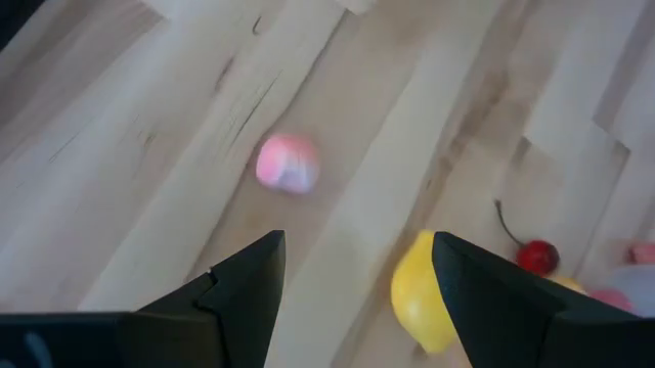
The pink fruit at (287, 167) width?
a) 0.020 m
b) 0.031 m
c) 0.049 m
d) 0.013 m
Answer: b) 0.031 m
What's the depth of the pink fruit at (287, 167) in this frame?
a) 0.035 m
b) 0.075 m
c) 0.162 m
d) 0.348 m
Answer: c) 0.162 m
